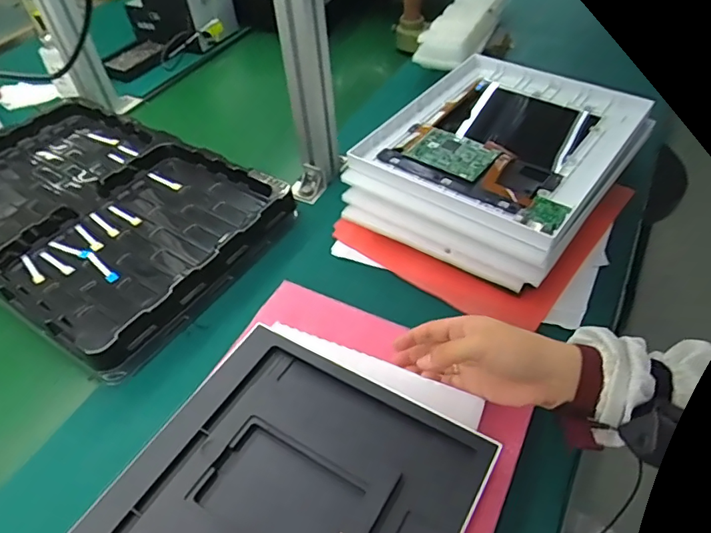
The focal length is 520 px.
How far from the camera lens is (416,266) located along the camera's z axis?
0.588 m

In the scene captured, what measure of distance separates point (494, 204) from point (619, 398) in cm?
22.8

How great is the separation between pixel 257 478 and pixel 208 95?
96.7cm

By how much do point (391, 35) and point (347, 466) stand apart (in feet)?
3.067

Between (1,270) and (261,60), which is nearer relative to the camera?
(1,270)

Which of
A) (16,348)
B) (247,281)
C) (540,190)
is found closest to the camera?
(540,190)

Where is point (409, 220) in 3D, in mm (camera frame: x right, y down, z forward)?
(59, -51, 576)

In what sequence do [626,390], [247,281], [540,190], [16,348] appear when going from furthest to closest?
1. [16,348]
2. [247,281]
3. [540,190]
4. [626,390]

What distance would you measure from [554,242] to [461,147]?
0.569 feet

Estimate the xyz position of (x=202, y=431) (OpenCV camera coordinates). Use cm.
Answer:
(-12.8, 13.9, 43.7)

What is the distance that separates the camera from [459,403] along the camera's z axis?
1.459 feet

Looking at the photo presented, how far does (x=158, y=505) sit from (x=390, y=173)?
0.393 metres

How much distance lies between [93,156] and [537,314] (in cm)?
65.6

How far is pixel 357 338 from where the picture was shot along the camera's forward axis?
1.680 feet

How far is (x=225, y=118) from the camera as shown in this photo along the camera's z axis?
1196 millimetres

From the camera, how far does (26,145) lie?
79.2 centimetres

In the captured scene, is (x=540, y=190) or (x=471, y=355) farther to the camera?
(x=540, y=190)

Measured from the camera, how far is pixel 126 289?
587 mm

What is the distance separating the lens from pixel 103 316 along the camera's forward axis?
0.556 metres

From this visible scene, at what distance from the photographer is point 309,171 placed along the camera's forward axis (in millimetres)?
717

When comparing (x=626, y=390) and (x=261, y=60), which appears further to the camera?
(x=261, y=60)

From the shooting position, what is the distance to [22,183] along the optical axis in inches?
29.17

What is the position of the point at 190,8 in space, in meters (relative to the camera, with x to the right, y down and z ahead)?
(-0.313, -0.489, 0.987)
